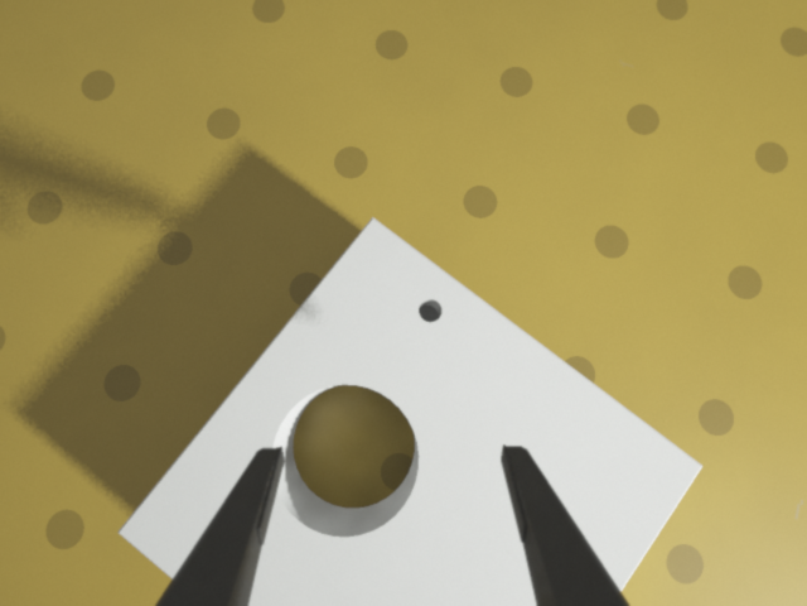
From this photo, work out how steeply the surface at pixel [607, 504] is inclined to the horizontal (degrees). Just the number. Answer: 0
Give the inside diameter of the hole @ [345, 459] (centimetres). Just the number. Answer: 3.5
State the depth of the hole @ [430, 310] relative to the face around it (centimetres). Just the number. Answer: 1.1
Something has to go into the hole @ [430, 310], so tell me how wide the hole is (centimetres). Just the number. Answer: 0.6
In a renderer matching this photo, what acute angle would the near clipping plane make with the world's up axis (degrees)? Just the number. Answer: 82
